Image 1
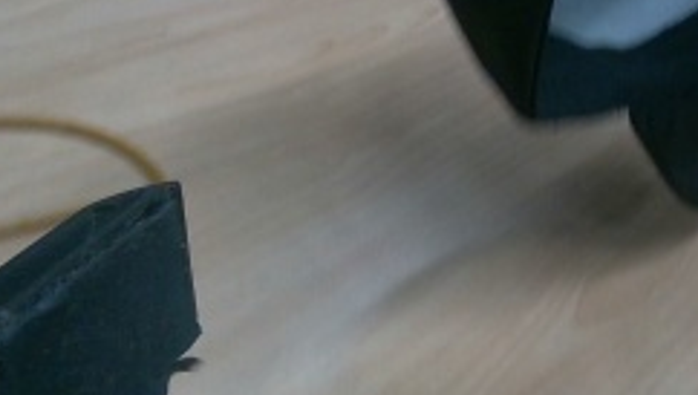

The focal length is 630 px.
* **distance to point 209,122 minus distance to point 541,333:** 0.090 meters
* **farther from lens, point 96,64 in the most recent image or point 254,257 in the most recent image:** point 96,64 in the most recent image
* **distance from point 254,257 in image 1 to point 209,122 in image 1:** 0.095 meters
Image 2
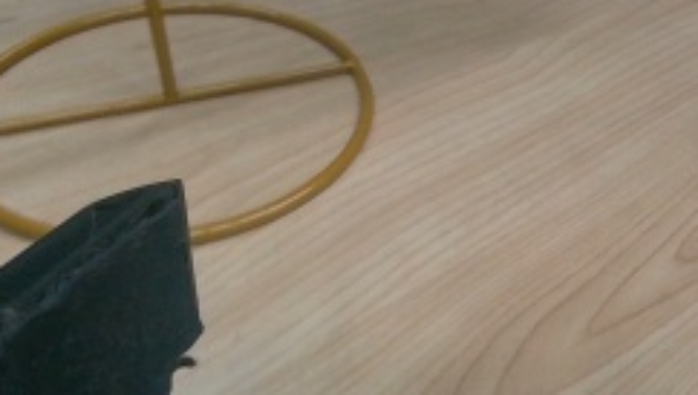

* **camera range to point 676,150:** 0.245 meters
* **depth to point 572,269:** 0.201 meters
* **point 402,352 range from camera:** 0.180 meters
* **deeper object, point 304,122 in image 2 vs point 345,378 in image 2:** point 304,122 in image 2
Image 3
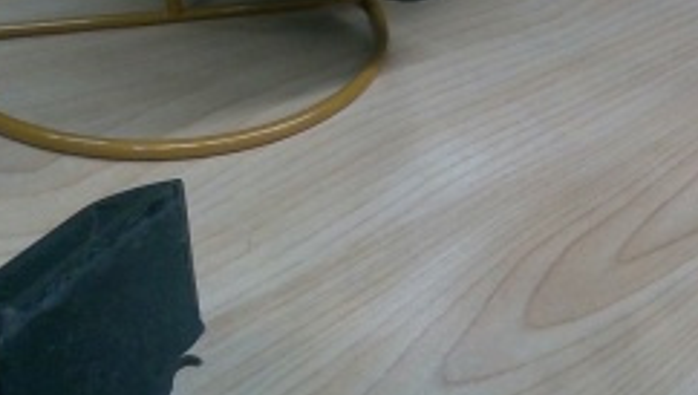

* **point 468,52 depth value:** 0.248 meters
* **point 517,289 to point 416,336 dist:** 0.032 meters
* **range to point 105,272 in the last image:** 0.076 meters
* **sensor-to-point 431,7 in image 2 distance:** 0.333 meters
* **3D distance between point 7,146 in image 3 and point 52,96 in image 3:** 0.025 meters
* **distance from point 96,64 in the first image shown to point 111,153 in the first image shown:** 0.081 meters
